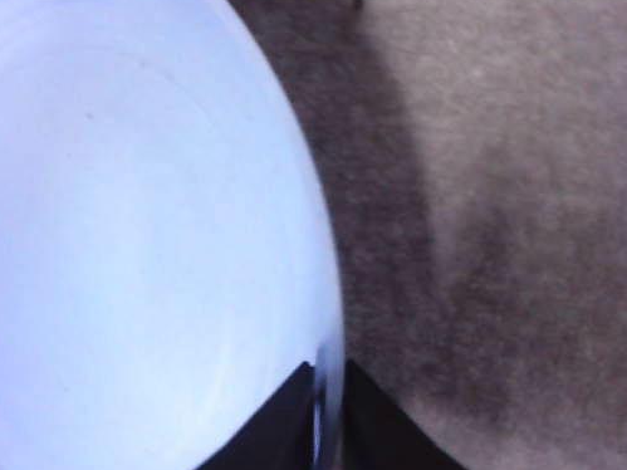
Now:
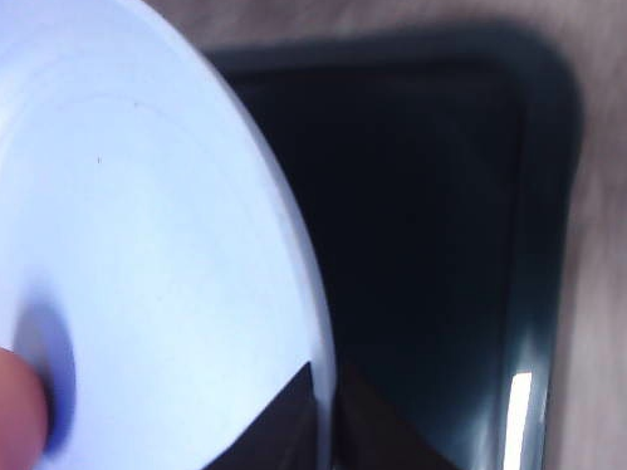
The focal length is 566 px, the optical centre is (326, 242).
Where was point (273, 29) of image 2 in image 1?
out of view
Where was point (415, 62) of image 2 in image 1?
out of view
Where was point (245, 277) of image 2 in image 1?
out of view
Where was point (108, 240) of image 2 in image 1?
out of view
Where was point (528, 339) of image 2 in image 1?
out of view
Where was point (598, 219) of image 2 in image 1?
out of view
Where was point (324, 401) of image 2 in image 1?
on the gripper
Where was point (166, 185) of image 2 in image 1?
out of view
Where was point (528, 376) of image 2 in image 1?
out of view
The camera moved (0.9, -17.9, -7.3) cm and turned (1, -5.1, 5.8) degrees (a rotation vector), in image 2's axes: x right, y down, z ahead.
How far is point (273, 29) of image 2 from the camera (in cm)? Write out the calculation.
In image 1: out of view, so can't triangulate
Depth by eye ≈ 18.5 cm
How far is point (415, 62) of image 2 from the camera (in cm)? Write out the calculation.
In image 1: out of view, so can't triangulate
Depth by eye ≈ 16.0 cm
